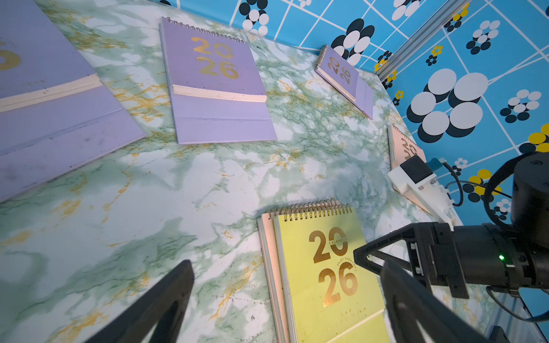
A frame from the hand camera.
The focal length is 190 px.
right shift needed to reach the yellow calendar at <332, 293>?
Yes
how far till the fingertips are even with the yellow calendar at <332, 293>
Roughly 3.2 inches
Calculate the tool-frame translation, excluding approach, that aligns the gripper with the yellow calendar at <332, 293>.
Right by 2.4 inches, down by 6.3 inches
